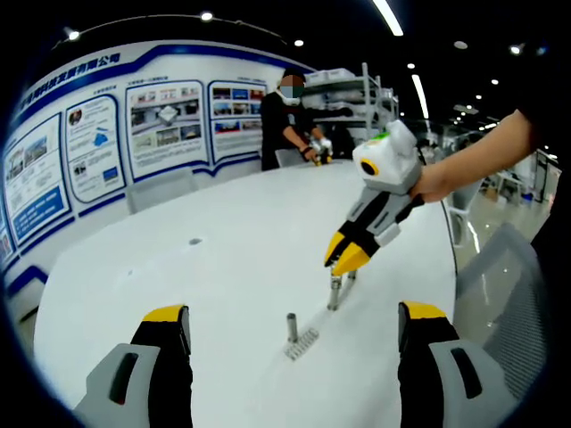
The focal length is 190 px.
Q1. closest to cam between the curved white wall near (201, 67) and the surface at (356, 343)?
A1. surface at (356, 343)

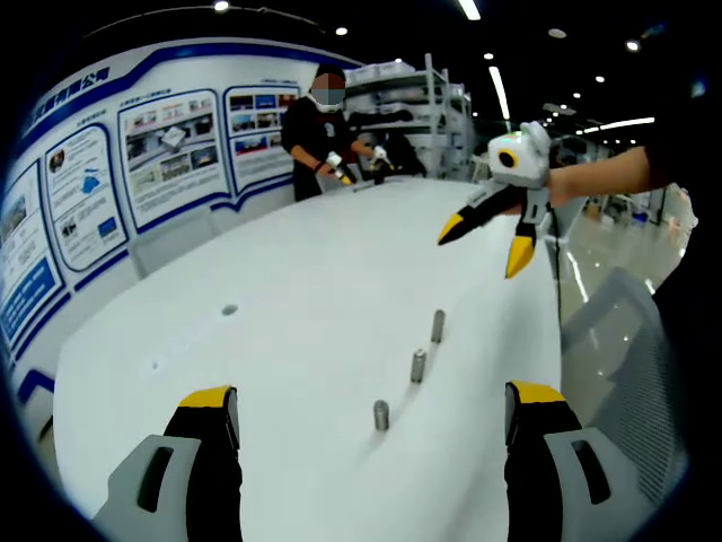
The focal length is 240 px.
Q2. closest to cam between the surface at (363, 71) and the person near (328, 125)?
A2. person near (328, 125)

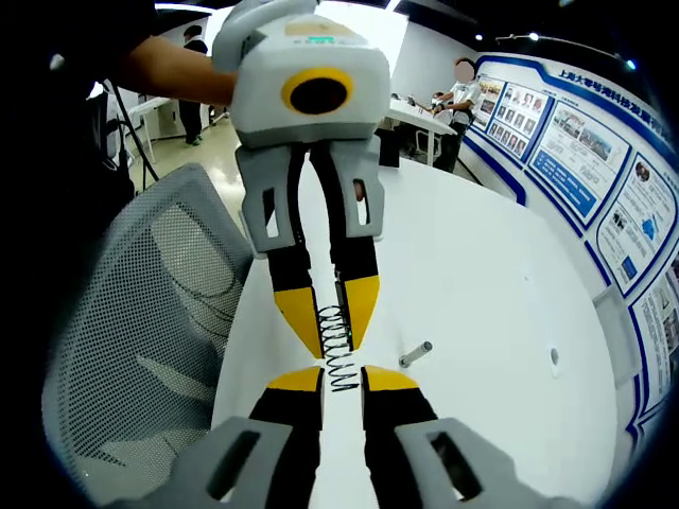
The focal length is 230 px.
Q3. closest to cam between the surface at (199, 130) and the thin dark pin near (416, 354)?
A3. thin dark pin near (416, 354)

